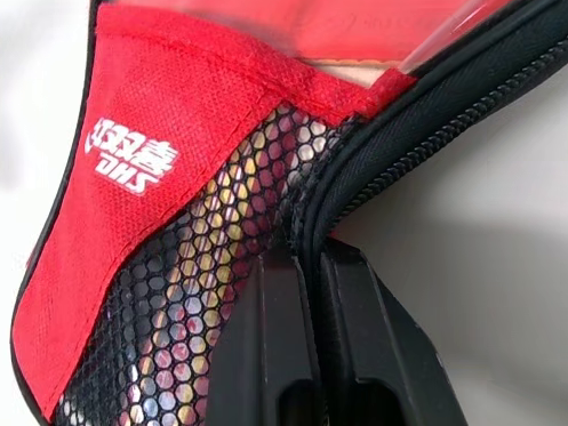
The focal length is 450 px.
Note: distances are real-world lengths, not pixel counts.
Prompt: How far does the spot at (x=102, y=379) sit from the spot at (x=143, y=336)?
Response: 19 millimeters

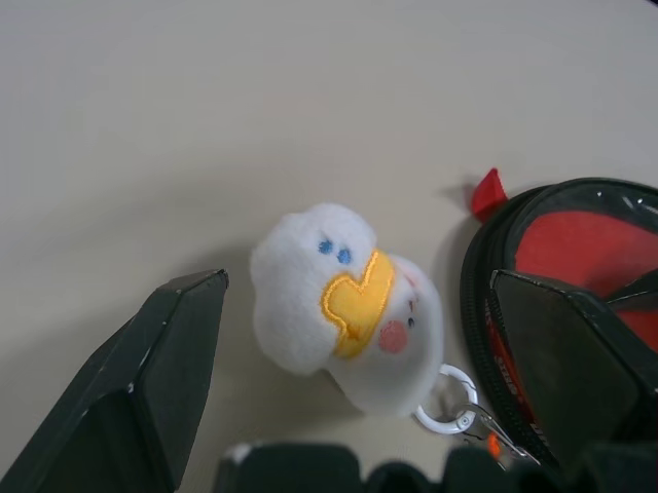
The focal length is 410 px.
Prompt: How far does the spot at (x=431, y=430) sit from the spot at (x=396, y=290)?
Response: 57 millimeters

